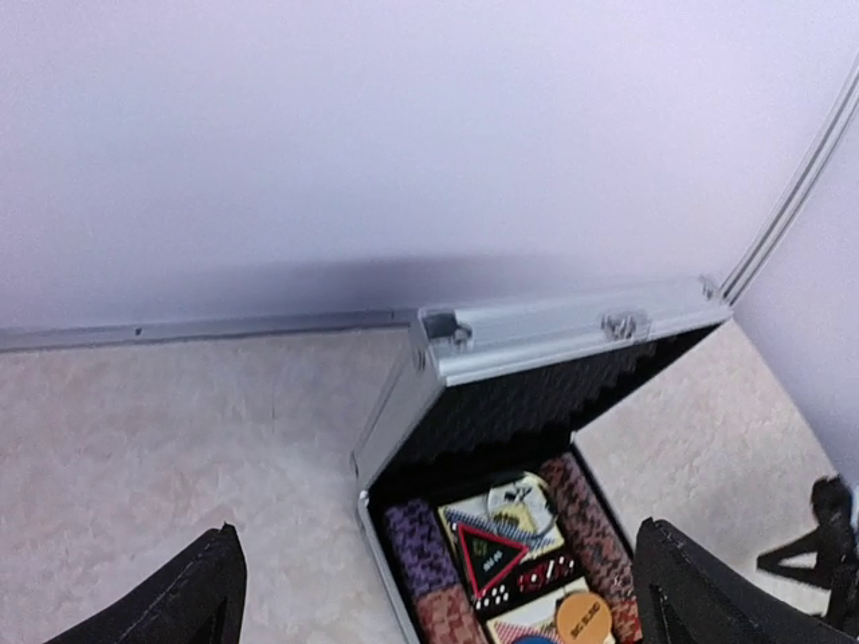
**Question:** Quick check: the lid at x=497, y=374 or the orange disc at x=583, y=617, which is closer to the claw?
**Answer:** the lid

